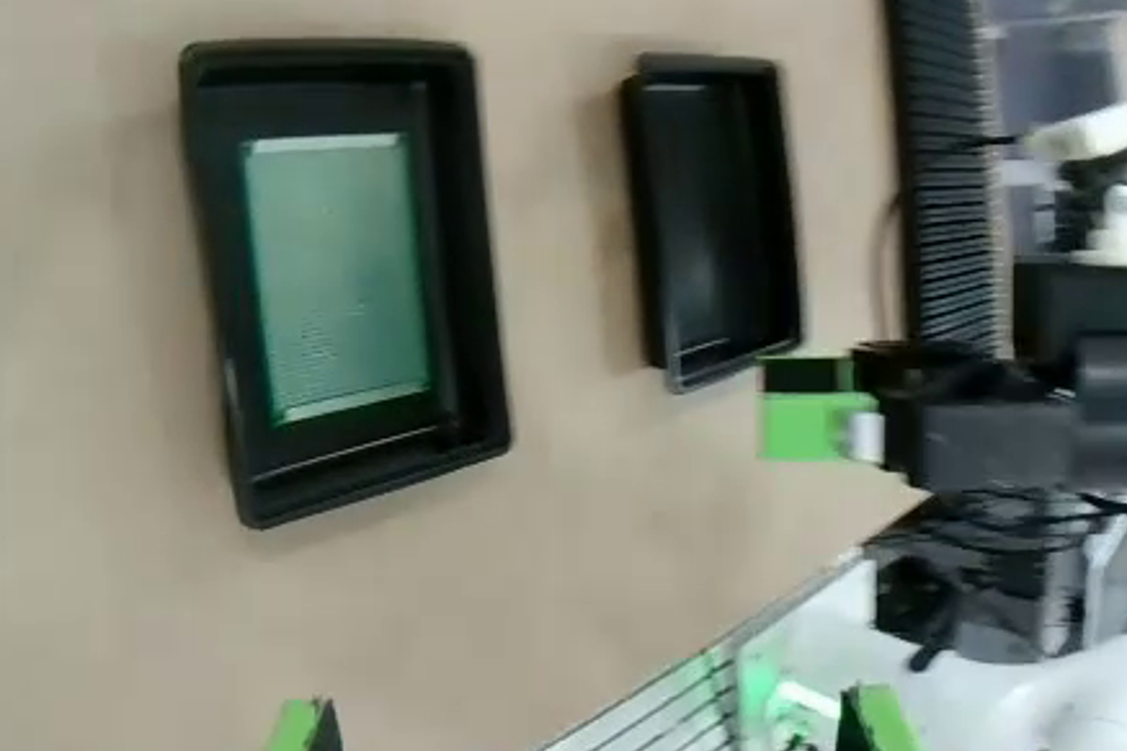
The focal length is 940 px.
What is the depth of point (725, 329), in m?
0.597
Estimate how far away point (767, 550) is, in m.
0.733
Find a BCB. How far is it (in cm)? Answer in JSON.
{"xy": [333, 274], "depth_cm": 40.0}
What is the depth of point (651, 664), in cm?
62.2
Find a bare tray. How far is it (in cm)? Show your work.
Pixel: (710, 220)
Edge pixels: (695, 55), (728, 376)
Span in the image = sqrt((728 - 695)^2 + (376 - 55)^2) = 323 px
True span: about 19.7 cm
Depth = focal length * true span / span in the image = 940 * 19.7 / 323 = 57.3 cm
